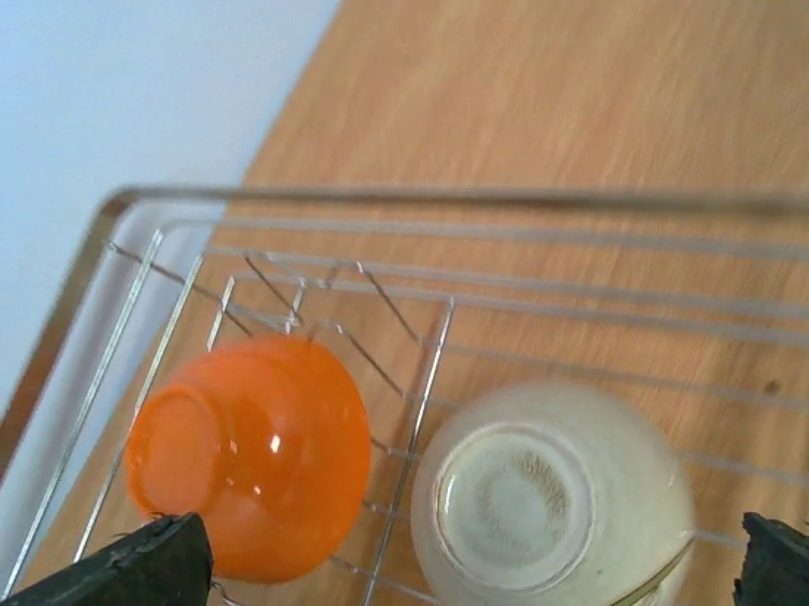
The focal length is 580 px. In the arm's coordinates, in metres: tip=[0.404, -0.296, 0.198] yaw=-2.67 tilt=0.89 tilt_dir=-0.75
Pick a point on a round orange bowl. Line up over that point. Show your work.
Round orange bowl: pixel (251, 457)
Going straight down, the gripper lands at: (596, 560)
Offset right in the picture ≈ -0.123 m
Offset up in the picture ≈ 0.036 m
Picture right, in the arm's axes = (cos(yaw), sin(yaw)) = (cos(-2.67), sin(-2.67)) = (-0.891, -0.454)
Picture up, in the arm's axes = (-sin(yaw), cos(yaw)) = (0.454, -0.891)
Move = offset right * picture right + offset up * picture up = -0.123 * (-0.891, -0.454) + 0.036 * (0.454, -0.891) = (0.126, 0.024) m
Goal = tip + move = (0.404, -0.296) + (0.126, 0.024) = (0.530, -0.272) m
Length of the move = sqrt(0.126^2 + 0.024^2) = 0.128 m
Lined up before moving (within 0.02 m)? 0.128 >= 0.02, so no
